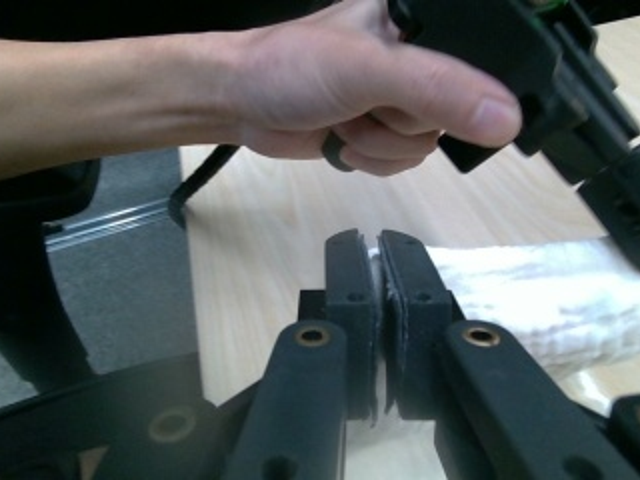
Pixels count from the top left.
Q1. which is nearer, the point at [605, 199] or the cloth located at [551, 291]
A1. cloth located at [551, 291]

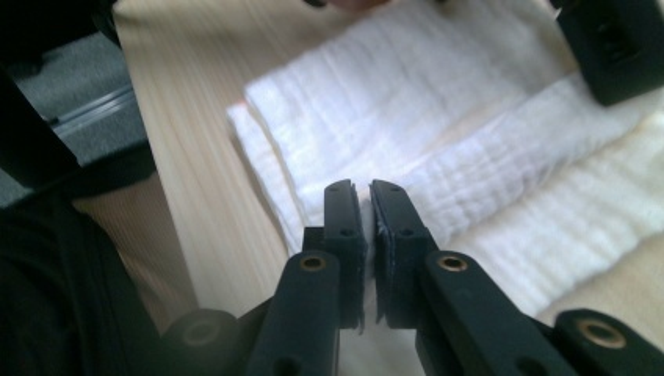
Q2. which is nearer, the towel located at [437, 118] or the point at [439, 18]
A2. towel located at [437, 118]

